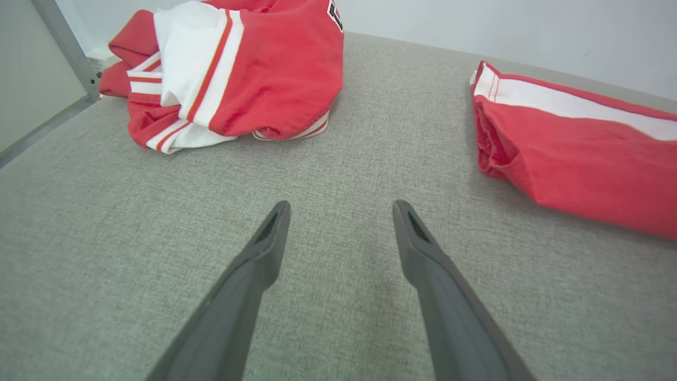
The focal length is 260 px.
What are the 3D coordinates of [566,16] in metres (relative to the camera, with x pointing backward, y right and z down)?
(-0.405, 0.387, -0.317)

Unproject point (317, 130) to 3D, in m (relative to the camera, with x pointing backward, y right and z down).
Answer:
(-0.168, -0.014, -0.047)

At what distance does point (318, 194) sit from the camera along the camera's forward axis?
14.5cm

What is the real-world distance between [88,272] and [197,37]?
0.480 feet

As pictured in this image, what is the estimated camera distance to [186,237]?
0.419 feet

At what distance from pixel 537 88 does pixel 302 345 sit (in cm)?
25.6

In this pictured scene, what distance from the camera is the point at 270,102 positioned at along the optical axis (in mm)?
147

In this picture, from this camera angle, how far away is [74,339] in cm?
10.3

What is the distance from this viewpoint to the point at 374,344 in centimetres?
10.7

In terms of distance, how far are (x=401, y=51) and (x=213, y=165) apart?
23.9cm

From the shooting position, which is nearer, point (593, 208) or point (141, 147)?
point (593, 208)

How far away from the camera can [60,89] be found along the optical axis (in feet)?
1.851

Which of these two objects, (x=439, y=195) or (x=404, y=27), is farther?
(x=404, y=27)

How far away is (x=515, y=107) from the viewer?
0.186 metres

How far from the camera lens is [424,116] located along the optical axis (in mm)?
191

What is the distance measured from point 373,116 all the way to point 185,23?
142mm

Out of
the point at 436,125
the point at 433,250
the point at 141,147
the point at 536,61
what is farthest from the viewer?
the point at 536,61

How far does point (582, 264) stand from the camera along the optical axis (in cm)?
12.6

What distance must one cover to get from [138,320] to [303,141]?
0.421ft

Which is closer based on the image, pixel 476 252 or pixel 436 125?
pixel 476 252

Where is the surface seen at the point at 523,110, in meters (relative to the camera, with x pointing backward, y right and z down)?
(-0.182, 0.135, -0.067)

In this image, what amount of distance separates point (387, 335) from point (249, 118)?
0.131 metres

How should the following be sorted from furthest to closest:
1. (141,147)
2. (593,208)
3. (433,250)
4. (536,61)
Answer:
1. (536,61)
2. (141,147)
3. (593,208)
4. (433,250)
